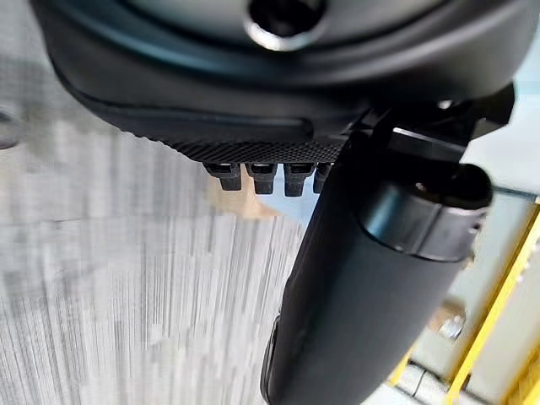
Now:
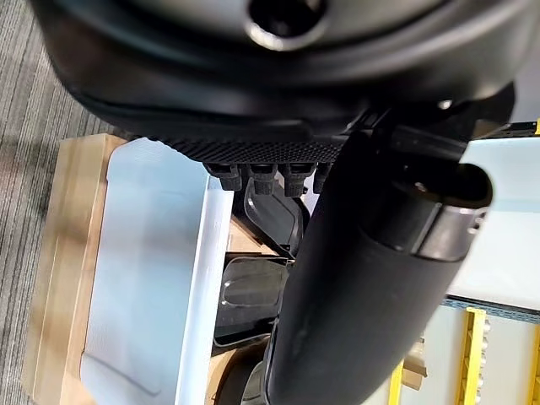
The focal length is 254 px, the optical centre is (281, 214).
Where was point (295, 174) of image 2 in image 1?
on the gripper
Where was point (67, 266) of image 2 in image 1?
hidden
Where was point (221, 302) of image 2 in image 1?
hidden
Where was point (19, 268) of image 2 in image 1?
hidden
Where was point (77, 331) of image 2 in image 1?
hidden
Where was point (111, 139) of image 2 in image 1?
hidden
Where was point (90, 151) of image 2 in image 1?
hidden
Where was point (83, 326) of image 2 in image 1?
hidden
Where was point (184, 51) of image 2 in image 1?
on the gripper
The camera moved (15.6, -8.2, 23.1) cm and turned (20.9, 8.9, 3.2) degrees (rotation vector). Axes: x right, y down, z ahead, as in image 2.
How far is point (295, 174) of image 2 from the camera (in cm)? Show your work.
In image 1: it moves with the camera, so can't triangulate
Estimated depth ≈ 14.4 cm
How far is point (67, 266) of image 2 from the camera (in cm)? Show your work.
In image 1: hidden, so can't triangulate
Estimated depth ≈ 46.0 cm
